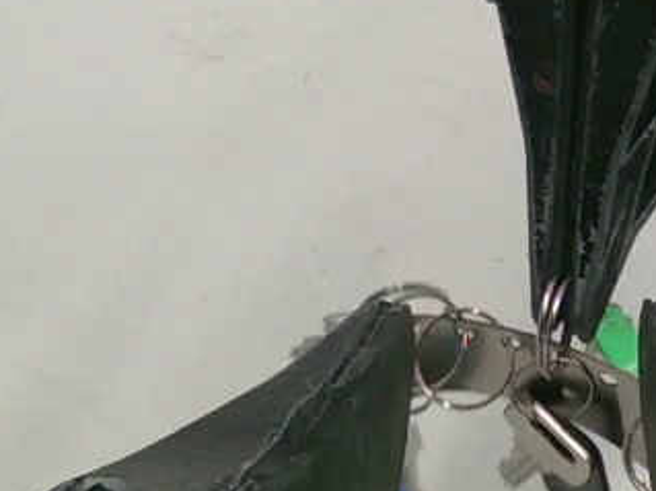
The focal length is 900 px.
What depth would a depth sensor at the camera report for the point at x=161, y=105 (centimetres)?
about 62.1 centimeters
What depth would a depth sensor at the camera report for the point at x=558, y=448 (centimetres)?
about 20.0 centimeters
What depth would a depth sensor at the camera report for the point at x=210, y=159 (centimetres)?
about 58.7 centimeters
What depth would a depth sensor at the camera report for the point at x=589, y=251 (centimetres)?
about 17.6 centimeters
What depth would a depth sensor at the camera report for the point at x=632, y=167 (centimetres)?
about 18.2 centimeters
What depth would a depth sensor at the camera report for the point at x=31, y=62 (centimetres)?
about 66.2 centimeters
